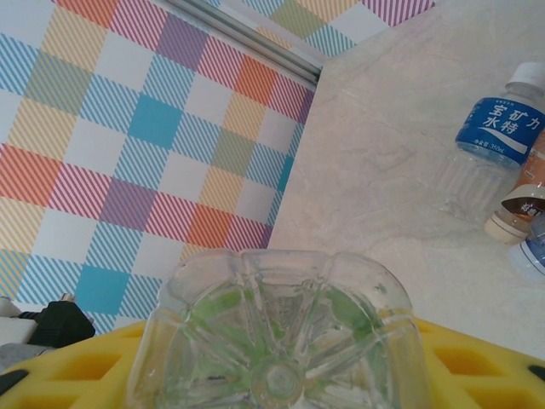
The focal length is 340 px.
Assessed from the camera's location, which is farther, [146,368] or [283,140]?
[283,140]

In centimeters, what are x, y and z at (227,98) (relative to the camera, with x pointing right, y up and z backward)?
(-8.9, 23.5, -73.2)

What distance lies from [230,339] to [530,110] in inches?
13.67

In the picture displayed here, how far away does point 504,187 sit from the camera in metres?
0.339

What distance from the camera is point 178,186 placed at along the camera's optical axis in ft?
2.282

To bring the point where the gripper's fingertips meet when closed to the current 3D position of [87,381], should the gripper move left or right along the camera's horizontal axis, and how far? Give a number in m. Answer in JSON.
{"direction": "left", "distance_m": 0.034}

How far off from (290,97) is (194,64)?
23.7 cm

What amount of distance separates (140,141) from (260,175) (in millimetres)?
268

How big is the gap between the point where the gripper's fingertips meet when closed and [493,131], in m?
0.310

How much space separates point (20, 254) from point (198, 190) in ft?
1.106

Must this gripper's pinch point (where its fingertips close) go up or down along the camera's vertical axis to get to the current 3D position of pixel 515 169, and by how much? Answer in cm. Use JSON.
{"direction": "up", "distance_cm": 6.8}

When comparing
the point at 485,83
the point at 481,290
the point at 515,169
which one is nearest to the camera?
the point at 515,169

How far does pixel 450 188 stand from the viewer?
0.391 meters

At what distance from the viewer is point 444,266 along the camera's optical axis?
0.369 m

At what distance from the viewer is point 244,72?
0.746 m

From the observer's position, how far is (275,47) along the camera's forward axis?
2.442 feet

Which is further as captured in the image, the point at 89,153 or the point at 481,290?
the point at 89,153

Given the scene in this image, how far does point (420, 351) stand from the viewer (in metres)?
0.068

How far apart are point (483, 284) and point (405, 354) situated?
0.323 metres

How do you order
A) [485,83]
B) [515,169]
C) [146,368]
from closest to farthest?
[146,368]
[515,169]
[485,83]

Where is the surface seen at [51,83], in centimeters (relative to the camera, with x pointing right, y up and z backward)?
(-38.3, 21.6, -58.5)

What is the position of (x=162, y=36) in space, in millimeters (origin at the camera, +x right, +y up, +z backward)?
(-211, 337, -661)

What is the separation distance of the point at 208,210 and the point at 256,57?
36.1 cm

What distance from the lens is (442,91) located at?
0.442 metres

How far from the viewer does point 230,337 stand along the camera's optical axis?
0.216 feet

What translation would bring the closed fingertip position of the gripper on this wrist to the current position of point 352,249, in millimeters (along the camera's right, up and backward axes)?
(124, -30, -410)
